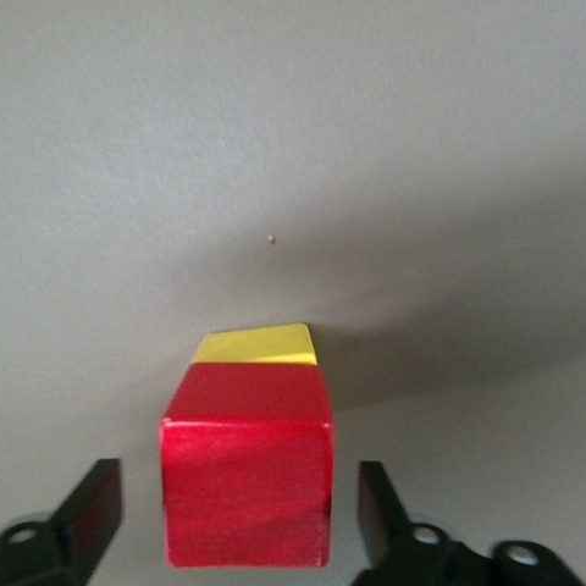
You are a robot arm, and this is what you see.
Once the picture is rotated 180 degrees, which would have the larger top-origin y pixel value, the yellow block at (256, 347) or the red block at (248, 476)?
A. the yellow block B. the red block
A.
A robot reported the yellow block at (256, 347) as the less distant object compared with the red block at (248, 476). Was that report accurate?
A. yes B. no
B.
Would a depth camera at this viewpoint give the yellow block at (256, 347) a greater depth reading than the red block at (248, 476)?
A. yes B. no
A.
